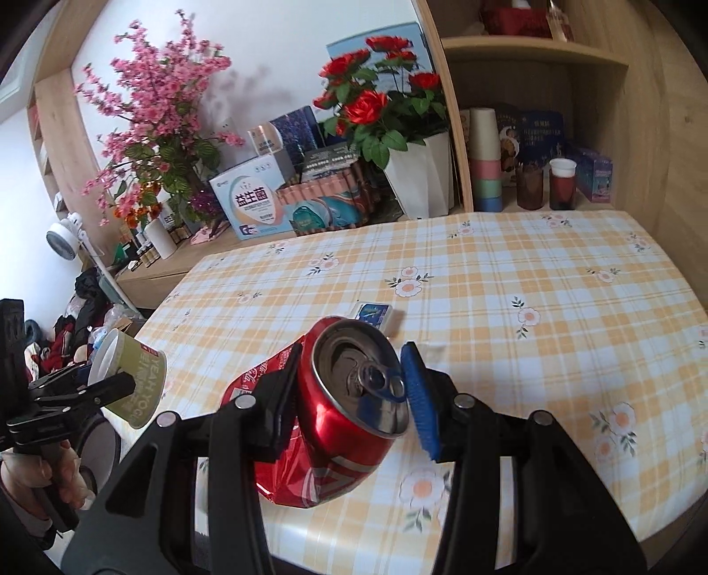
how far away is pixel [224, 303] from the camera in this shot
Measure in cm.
Approximately 51.5 cm.
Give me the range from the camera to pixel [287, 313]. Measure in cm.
About 42.9 cm.
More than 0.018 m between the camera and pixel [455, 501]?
Yes
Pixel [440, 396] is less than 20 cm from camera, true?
Yes
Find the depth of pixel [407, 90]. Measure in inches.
Estimated at 19.9 in.
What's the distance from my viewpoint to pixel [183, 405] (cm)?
The depth is 32.3 cm.
